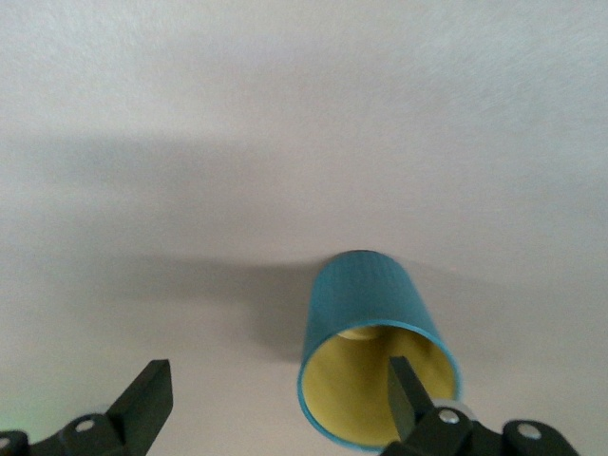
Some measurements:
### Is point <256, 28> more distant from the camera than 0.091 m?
yes

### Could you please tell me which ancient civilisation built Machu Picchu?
Machu Picchu was built by the Inca civilisation.

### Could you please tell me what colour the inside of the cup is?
Yellow

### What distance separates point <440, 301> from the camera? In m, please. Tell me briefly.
Point <440, 301> appears at a camera distance of 0.267 m.

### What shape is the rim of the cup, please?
Round

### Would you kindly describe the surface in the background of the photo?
A plain, pale greyish surface

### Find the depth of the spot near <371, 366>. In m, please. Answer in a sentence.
In this image, the depth of the spot near <371, 366> is roughly 0.238 m.

